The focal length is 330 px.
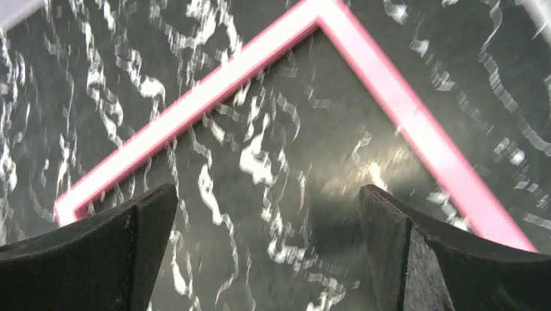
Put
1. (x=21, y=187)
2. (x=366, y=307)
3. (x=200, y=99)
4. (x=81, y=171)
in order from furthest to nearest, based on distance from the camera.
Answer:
(x=21, y=187) > (x=81, y=171) > (x=200, y=99) > (x=366, y=307)

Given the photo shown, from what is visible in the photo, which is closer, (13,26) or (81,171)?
(81,171)

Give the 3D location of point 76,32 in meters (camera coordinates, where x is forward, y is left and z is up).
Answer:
(0.381, 0.231, 0.144)

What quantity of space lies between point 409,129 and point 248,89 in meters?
0.142

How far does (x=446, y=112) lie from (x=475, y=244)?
0.624ft

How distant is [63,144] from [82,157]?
0.110 ft

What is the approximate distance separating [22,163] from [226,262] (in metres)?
0.287

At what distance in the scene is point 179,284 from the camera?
0.997ft

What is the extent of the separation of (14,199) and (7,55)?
18.4cm

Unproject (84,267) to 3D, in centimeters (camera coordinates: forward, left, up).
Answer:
(8.1, 4.7, -2.8)

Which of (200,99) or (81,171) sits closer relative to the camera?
(200,99)

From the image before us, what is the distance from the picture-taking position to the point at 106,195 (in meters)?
0.341

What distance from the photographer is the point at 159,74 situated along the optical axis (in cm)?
33.5

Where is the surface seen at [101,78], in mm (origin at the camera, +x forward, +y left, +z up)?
(361, 191, 85)

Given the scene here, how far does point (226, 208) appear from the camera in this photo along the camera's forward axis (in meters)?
0.295

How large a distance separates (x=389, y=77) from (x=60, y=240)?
236mm

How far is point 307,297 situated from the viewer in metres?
0.263

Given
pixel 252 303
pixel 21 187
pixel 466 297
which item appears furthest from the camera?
pixel 21 187

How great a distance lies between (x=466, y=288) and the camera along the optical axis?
0.064m

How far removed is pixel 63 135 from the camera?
371mm

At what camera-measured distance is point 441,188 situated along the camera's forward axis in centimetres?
23.7

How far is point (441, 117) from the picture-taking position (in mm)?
242

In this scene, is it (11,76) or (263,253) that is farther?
(11,76)
